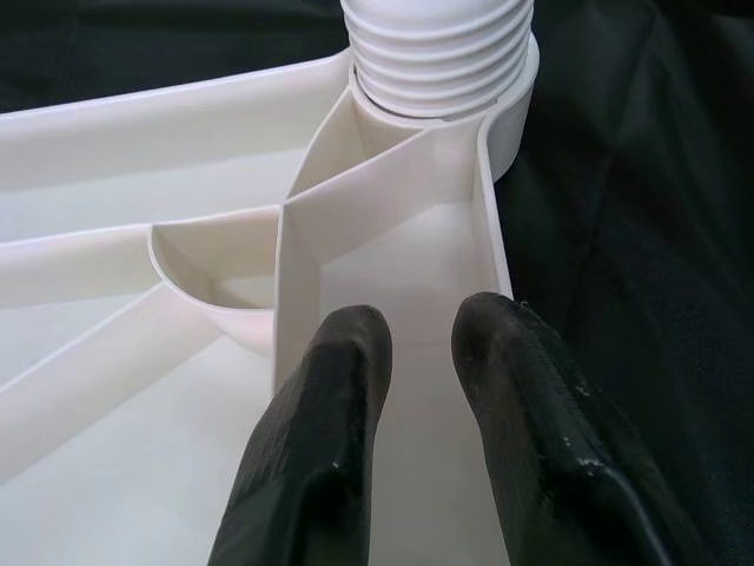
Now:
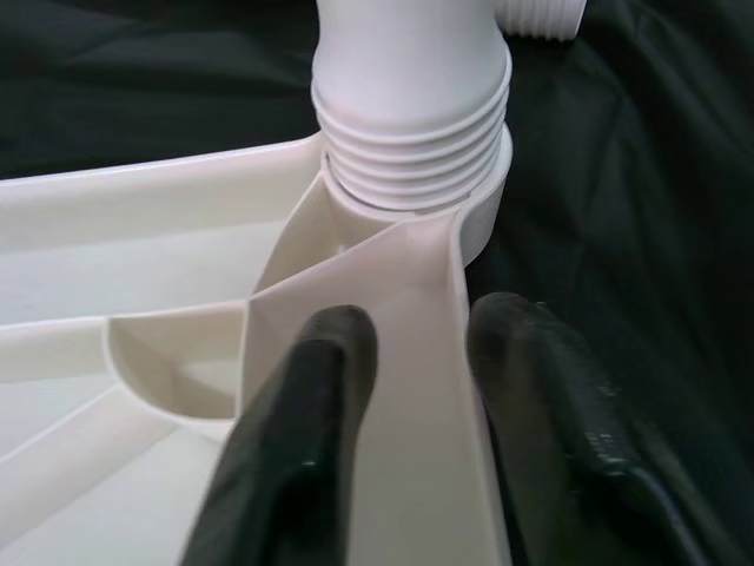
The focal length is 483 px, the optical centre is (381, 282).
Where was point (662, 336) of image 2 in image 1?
[686, 243]
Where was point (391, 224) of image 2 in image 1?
[418, 131]
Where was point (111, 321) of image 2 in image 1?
[154, 228]
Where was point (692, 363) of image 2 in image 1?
[715, 268]
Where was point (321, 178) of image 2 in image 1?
[348, 92]
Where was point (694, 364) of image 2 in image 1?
[718, 269]
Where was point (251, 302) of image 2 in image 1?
[285, 207]
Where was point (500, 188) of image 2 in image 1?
[527, 94]
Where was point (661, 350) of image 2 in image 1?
[685, 256]
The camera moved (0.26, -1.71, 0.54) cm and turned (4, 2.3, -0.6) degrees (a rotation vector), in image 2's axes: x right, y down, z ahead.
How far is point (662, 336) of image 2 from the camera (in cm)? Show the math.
Same point in image 1: (686, 243)
Lens distortion: small
With the camera's turn undone = (686, 243) rotated by (-4, -2.3, 0.6) degrees = (659, 280)
Disparity in y = 280 − 336 = -56 px
Pixels from centre = 280 − 282 = -2 px
Depth = (focal length × move down − pixels from centre × move ahead) / disparity = (483 × (-1.71) − (-2) × 0.54) / (-56) = (-825.93 − (-1.08)) / (-56) = -824.85 / (-56) = 14.7 cm
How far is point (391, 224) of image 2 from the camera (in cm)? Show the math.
Same point in image 1: (418, 131)
Lens distortion: small
With the camera's turn undone = (418, 131) rotated by (-4, -2.3, 0.6) degrees = (399, 168)
Disparity in y = 168 − 224 = -56 px
Pixels from centre = 168 − 282 = -114 px
Depth = (focal length × move down − pixels from centre × move ahead) / disparity = (483 × (-1.71) − (-114) × 0.54) / (-56) = (-825.93 − (-61.56)) / (-56) = -764.37 / (-56) = 13.6 cm
